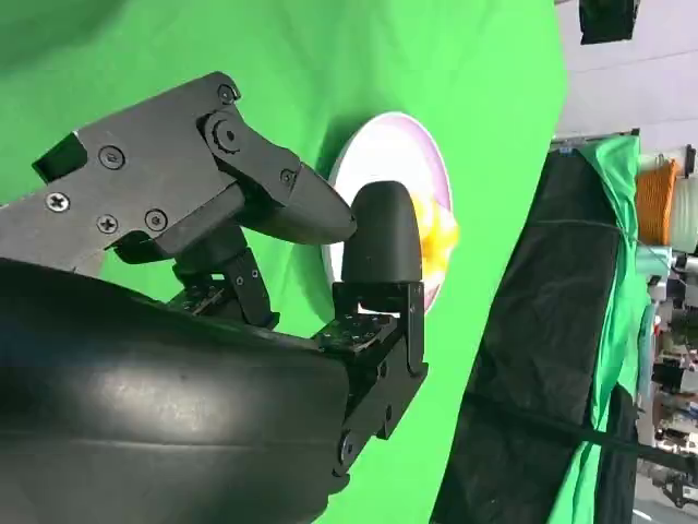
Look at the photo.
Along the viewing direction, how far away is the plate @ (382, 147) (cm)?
It's roughly 36.1cm from the lens.

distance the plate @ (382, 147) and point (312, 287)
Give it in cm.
Looks like 13.5cm.

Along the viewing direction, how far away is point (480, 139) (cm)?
I'd say 52.8cm.

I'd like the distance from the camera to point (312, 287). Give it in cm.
It's 31.9cm away.

